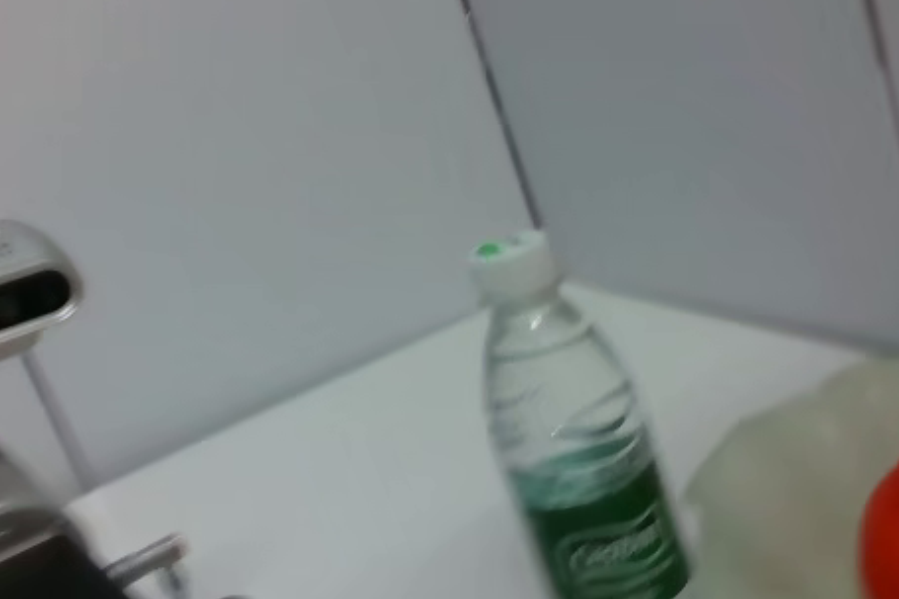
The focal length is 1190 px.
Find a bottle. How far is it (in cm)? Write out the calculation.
Position in the image: (581, 493)
Endpoints: (508, 484), (651, 427)
Span in the image = √((651 - 508)² + (484 - 427)²) = 154 px
Actual span ≈ 5.8 cm
Distance = focal length · actual span / span in the image = 1190 · 5.8 / 154 = 44.8 cm
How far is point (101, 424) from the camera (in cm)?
86.7
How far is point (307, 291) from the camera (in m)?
0.91
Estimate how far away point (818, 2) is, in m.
0.60
